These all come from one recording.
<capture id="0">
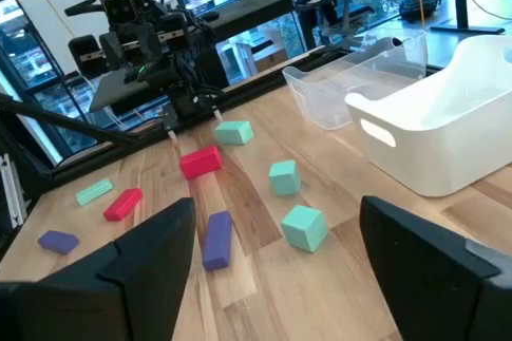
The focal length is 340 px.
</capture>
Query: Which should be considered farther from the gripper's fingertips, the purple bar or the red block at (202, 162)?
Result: The red block.
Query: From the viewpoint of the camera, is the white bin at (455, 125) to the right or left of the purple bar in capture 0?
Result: Right.
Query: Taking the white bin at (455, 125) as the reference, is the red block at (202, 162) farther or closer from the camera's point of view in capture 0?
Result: Farther.
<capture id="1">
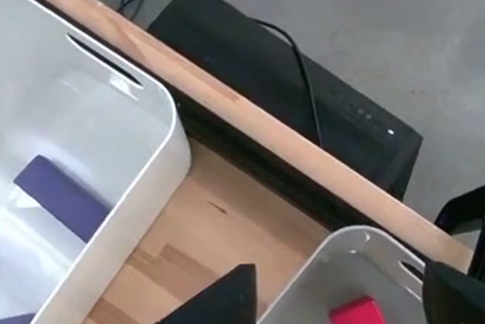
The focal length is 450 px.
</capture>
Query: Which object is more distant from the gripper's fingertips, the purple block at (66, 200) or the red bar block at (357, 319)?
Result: The purple block.
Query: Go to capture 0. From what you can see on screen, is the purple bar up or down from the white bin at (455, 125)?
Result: Down.
